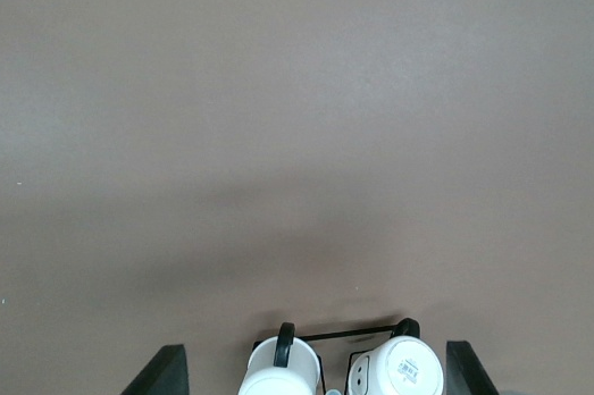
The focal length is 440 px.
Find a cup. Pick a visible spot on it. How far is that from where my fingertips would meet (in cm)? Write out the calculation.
Where the fingertips would meet: pixel (318, 350), depth ~ 16.4 cm
Cup: pixel (277, 392), depth ~ 47.9 cm
Ahead = object depth - fingertip depth = 47.9 - 16.4 = 31.5 cm
Right of the fingertips ~ -6.5 cm
Down from the fingertips ~ 16.2 cm
Distance = sqrt(ahead**2 + right**2 + down**2) = sqrt(31.5**2 + (-6.5)**2 + 16.2**2) = 36.0 cm
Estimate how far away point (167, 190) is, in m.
0.59
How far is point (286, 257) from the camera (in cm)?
61.5
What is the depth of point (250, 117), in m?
0.58
